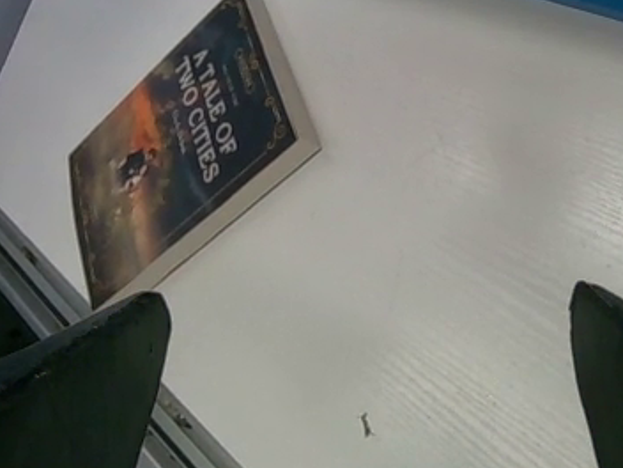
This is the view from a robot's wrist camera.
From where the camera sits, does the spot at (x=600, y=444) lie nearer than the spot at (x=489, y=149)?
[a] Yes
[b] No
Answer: a
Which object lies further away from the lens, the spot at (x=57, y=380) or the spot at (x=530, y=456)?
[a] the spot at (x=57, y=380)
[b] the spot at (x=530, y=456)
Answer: b
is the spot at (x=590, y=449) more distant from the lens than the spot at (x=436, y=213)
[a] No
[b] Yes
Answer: a
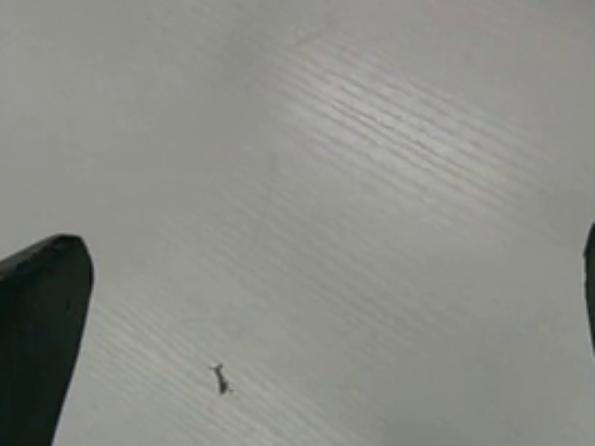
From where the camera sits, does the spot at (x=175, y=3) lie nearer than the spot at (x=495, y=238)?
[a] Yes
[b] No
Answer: b
